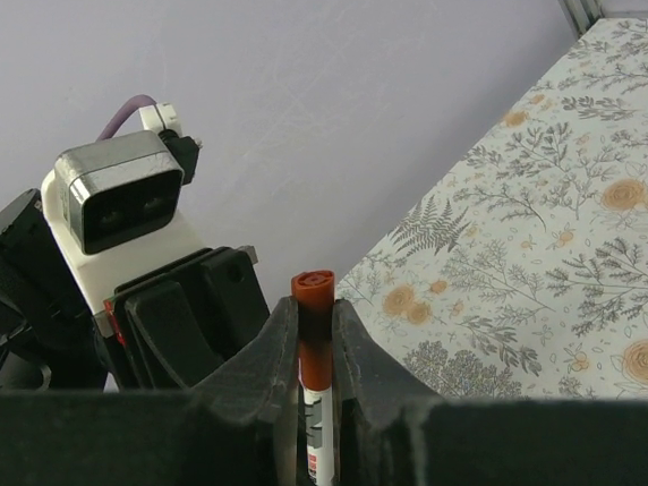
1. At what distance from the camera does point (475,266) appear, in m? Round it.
Approximately 0.56m.
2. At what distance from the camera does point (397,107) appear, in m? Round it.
Approximately 0.69m.
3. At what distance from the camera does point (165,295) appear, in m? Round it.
Approximately 0.20m.
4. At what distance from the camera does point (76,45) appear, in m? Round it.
Approximately 0.54m.
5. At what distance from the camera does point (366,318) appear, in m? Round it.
Approximately 0.62m.
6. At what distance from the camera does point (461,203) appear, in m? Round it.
Approximately 0.64m.
